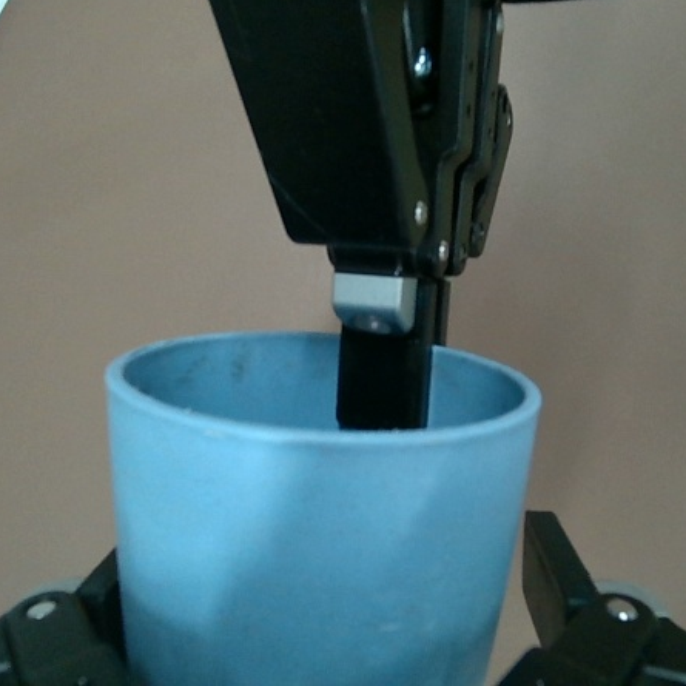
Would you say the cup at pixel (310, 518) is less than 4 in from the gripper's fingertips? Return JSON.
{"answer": true}
